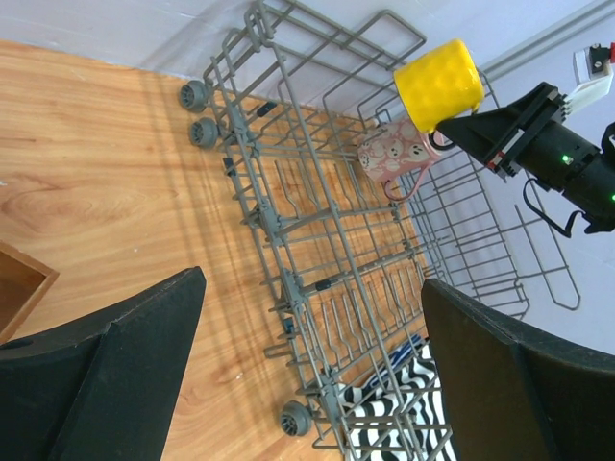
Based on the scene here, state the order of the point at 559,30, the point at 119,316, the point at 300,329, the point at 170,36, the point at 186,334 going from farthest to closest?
the point at 559,30 → the point at 170,36 → the point at 300,329 → the point at 186,334 → the point at 119,316

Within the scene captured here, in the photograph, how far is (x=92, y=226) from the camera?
327 mm

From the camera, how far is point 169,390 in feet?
0.38

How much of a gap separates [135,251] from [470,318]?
32.2cm

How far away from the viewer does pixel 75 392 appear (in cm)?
7.1

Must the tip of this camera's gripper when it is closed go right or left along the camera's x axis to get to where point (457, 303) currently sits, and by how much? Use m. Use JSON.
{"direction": "right", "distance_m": 0.044}

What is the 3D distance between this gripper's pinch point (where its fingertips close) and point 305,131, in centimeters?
21.0

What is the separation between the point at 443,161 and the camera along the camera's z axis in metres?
0.80

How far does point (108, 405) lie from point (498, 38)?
75.8cm

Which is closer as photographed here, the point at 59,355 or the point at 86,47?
the point at 59,355

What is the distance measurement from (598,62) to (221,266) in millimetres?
442

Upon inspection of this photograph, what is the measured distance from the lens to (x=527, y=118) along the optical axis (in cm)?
39.2

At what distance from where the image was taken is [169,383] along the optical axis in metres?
0.12

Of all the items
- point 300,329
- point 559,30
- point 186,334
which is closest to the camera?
point 186,334

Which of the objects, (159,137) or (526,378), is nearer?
(526,378)

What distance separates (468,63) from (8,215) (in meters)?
0.47

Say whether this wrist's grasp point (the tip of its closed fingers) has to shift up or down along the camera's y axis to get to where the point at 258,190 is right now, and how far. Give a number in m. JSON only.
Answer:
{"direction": "up", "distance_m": 0.062}

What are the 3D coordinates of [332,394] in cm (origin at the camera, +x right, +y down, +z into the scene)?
(1.8, 15.2, 35.5)

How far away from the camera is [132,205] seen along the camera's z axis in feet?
1.18

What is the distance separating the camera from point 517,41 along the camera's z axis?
2.202 feet

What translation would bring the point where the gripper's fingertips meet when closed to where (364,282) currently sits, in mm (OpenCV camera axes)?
(82, 60, 451)

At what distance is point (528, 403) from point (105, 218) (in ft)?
1.16

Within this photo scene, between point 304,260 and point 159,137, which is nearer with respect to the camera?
point 159,137

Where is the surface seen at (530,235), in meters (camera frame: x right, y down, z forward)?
(0.423, 0.004, 0.724)

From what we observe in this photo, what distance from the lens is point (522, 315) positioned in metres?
0.74

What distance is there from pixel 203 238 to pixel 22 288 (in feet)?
0.55

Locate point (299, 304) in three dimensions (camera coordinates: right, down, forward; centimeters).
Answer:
(-1.4, 6.9, 36.4)
